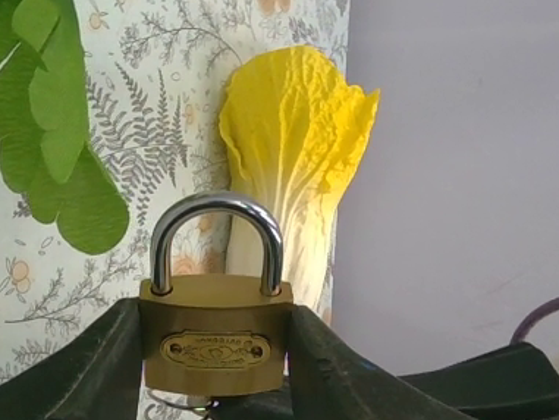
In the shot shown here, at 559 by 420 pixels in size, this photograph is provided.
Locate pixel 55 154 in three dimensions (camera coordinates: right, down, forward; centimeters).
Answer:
(-5.8, -1.4, 14.5)

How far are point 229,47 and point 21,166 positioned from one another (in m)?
0.324

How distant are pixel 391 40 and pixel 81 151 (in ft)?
2.126

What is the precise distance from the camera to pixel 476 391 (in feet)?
0.652

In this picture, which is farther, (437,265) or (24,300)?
(437,265)

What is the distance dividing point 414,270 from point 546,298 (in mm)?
152

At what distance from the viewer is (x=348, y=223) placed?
0.773 meters

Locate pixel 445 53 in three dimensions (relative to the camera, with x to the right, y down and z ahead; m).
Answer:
(0.196, -0.186, 0.721)

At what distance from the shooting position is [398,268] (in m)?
0.755

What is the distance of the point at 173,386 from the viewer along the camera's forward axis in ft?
0.284

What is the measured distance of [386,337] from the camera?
767mm

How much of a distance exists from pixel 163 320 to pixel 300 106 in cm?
29.7

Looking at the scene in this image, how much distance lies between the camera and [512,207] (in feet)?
2.311

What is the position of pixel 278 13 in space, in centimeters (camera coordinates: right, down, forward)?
(-0.2, -17.5, 52.9)

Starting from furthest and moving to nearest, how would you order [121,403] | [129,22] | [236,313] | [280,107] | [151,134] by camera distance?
[280,107], [151,134], [129,22], [236,313], [121,403]

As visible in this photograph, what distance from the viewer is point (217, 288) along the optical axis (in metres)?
0.136

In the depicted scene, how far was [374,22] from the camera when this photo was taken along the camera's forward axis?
0.747 m

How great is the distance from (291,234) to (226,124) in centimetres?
9.5

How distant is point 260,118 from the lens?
41.3 cm

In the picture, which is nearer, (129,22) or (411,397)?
(411,397)

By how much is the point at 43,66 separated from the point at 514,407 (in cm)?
17.9

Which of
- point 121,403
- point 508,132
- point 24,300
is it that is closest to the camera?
point 121,403
